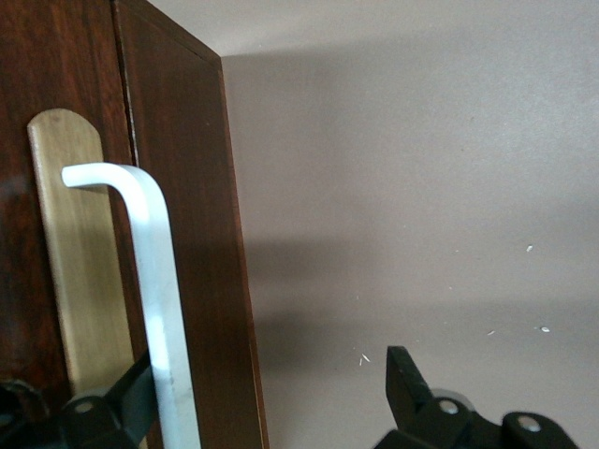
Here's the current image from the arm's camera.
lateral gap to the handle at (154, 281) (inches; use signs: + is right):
-1.5
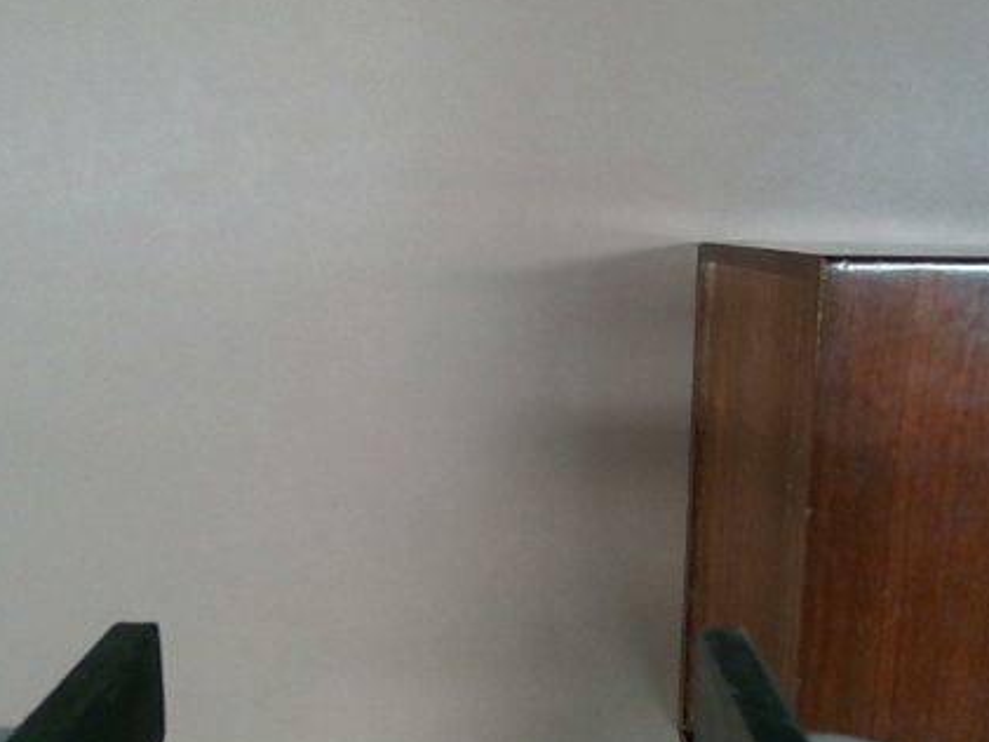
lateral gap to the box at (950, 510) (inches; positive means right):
8.6
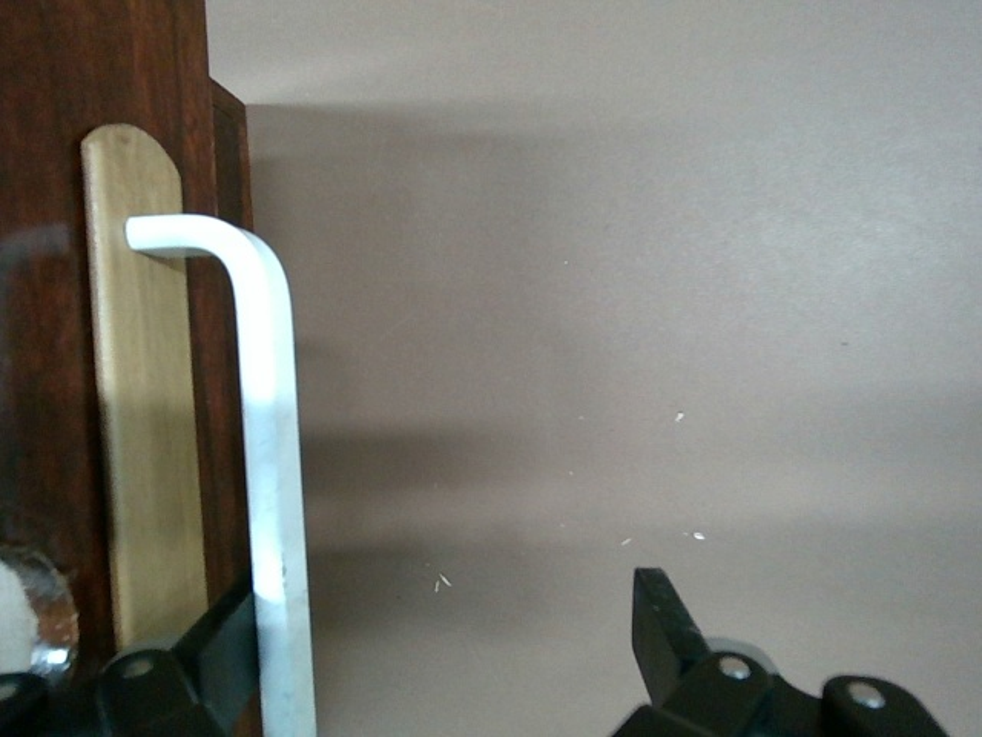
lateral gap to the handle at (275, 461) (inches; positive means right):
-1.4
